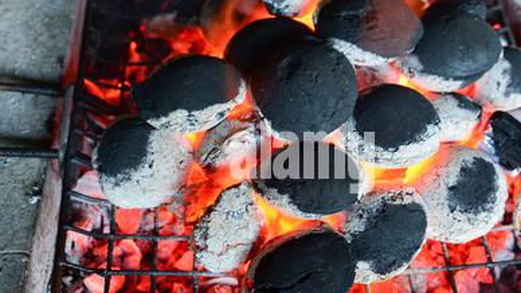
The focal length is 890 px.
The overall length of the round briquette seen at (190,94) works out to 2.0 inches.
